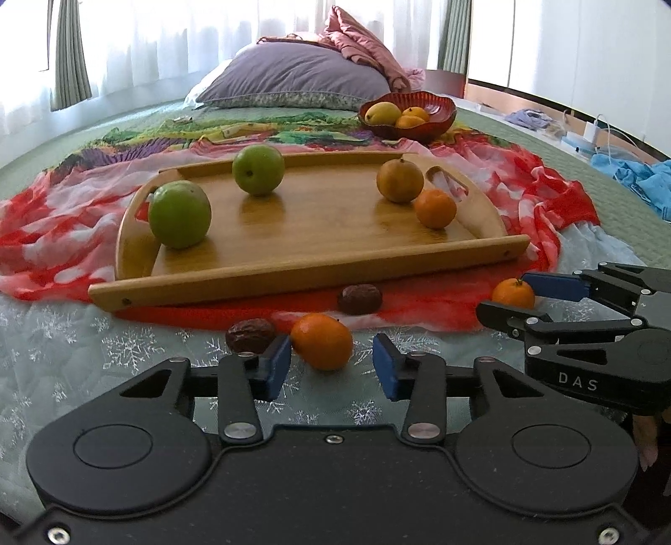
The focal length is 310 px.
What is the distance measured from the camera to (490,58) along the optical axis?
123.8 centimetres

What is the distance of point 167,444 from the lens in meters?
0.05

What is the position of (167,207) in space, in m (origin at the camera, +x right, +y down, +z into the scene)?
(-0.135, -0.046, 0.225)

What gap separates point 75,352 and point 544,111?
159.8 centimetres

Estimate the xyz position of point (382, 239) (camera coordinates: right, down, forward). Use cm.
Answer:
(4.3, -2.3, 27.8)

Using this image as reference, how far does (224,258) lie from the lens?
24.6cm

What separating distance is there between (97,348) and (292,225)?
200 mm

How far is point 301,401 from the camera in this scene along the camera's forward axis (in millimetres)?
156

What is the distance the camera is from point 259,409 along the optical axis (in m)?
0.15

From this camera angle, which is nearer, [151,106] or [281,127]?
[281,127]

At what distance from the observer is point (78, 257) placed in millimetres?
238

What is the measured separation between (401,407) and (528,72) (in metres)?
1.55

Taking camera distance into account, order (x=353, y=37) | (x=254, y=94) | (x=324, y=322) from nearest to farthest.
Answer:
(x=324, y=322), (x=254, y=94), (x=353, y=37)

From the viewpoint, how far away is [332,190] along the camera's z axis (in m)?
0.35

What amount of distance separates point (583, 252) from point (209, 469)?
37.9cm

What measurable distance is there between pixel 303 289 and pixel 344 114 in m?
0.74

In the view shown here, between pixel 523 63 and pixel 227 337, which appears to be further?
pixel 523 63

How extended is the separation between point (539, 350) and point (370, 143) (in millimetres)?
497

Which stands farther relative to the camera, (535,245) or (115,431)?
(535,245)

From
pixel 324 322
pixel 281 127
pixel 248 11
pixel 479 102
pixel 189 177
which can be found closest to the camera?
pixel 324 322

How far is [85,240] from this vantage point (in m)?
0.24

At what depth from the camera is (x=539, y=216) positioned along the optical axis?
0.32 metres

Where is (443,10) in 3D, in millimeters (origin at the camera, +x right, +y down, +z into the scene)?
(656, -1523, 1326)
